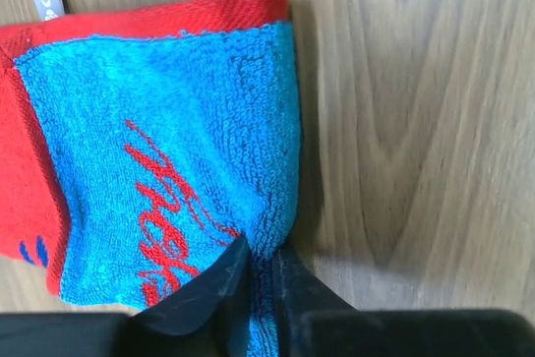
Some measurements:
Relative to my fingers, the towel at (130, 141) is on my left.
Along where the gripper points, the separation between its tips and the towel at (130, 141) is 33 mm.
